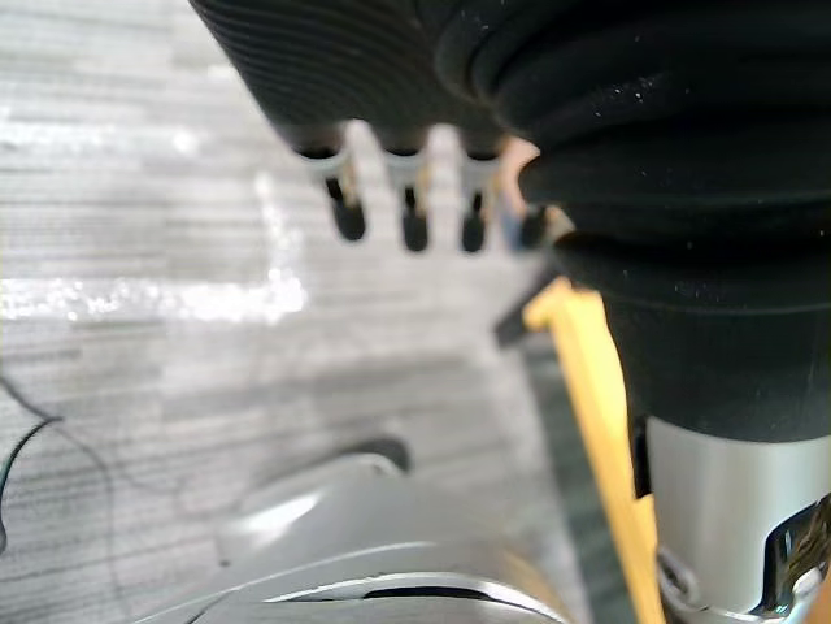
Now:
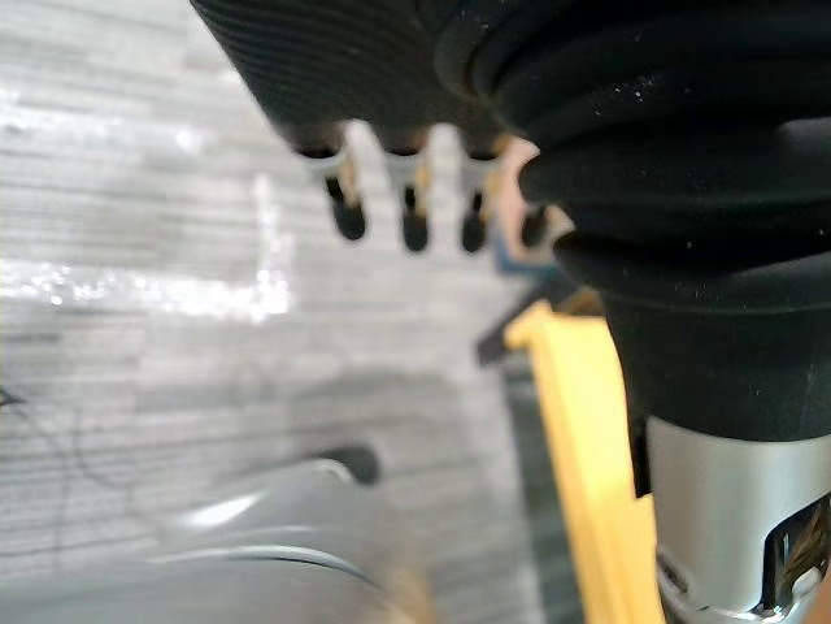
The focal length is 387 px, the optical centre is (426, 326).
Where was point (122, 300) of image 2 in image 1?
[137, 311]
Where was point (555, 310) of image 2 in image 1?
[577, 285]
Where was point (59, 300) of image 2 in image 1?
[74, 316]
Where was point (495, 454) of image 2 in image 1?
[522, 435]
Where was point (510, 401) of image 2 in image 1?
[534, 381]
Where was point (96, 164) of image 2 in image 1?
[96, 174]
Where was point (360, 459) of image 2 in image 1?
[390, 449]
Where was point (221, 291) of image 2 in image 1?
[234, 294]
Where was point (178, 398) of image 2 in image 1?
[204, 404]
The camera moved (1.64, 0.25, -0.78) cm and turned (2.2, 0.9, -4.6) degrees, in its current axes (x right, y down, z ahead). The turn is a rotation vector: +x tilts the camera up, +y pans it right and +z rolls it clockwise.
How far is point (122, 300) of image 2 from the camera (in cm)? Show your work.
Match in image 1: (137, 311)
Lens distortion: small
Without the rotation = (137, 311) rotated by (-2.2, -0.9, 4.6) degrees = (130, 302)
Parallax in x = 130 − 122 = 8 px, too small to triangulate
Depth ≈ 47.1 cm
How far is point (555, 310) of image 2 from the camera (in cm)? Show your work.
Match in image 1: (577, 285)
Lens distortion: small
Without the rotation = (577, 285) rotated by (-2.2, -0.9, 4.6) degrees = (572, 312)
Parallax in x = 572 − 555 = 17 px
Pixels from centre = 572 − 426 = 146 px
Depth = (focal length × move right − pixels from centre × move ahead) / parallax = (387 × 1.64 − 146 × (-0.78)) / 17 = (634.68 − (-113.88)) / 17 = 748.56 / 17 = 44.0 cm
